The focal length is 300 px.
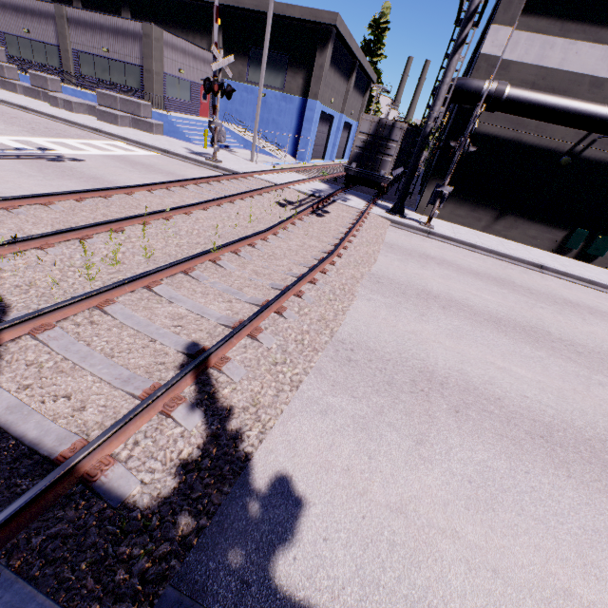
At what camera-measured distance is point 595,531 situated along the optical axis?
3.45 meters

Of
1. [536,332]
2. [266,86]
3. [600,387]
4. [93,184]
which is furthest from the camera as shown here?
[266,86]

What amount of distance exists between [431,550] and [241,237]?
7707 mm

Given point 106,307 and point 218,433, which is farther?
point 106,307

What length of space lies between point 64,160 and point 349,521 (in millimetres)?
15160

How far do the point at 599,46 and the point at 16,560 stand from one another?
72.4 feet

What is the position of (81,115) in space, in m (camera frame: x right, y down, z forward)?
(-15.88, -13.44, 21.67)

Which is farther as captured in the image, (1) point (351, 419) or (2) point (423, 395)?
(2) point (423, 395)

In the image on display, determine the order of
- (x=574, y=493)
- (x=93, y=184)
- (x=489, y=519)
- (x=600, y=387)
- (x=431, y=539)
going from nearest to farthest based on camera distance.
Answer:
(x=431, y=539) → (x=489, y=519) → (x=574, y=493) → (x=600, y=387) → (x=93, y=184)

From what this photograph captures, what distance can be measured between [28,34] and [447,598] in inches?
1584

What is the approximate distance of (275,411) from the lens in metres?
3.81

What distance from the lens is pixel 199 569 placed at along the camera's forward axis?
2420 mm

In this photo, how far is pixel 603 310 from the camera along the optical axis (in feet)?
35.0

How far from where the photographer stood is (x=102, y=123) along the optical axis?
20734 millimetres

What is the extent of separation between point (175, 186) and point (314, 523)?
1173 cm

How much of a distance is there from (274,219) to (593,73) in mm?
15606

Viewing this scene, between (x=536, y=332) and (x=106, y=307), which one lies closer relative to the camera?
(x=106, y=307)

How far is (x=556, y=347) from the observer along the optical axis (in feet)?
23.9

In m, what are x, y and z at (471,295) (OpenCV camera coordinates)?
(4.95, -0.24, 8.98)

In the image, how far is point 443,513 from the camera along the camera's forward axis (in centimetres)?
324

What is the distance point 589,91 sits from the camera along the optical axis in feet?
44.4

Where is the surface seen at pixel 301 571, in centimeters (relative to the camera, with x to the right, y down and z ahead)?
(-2, 225, 255)

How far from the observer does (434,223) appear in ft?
53.1
